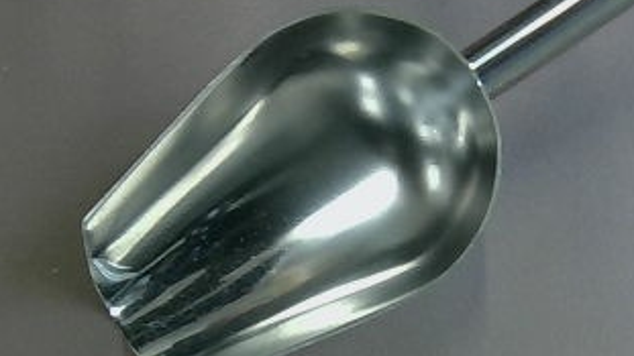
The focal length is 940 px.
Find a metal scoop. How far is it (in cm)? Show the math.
Location: (300, 196)
Opposite edges: (362, 13), (488, 210)
Apparent size = sqrt((488 - 362)^2 + (210 - 13)^2) = 234 px
Physical size ≈ 7.5 cm
Depth = focal length * physical size / apparent size = 940 * 7.5 / 234 = 30.1 cm
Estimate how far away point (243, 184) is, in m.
0.317
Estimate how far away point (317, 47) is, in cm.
30.9
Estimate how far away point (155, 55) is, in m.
0.348
